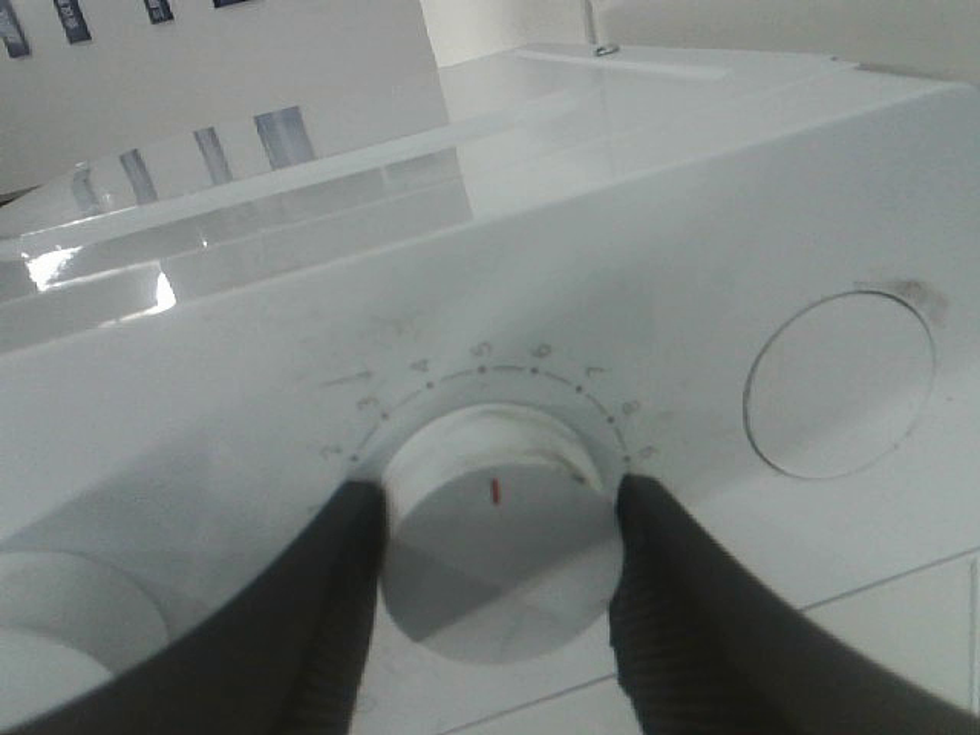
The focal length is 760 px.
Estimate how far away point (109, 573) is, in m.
0.115
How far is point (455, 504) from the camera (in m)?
0.104
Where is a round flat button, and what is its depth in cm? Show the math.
Location: (841, 385)
Edges: (748, 437), (930, 333)
Apparent span = √((930 - 748)² + (437 - 333)²) = 210 px
Actual span ≈ 3.6 cm
Distance from the camera = focal length × actual span / apparent span = 760 × 3.6 / 210 = 13.0 cm
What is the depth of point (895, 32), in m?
0.161
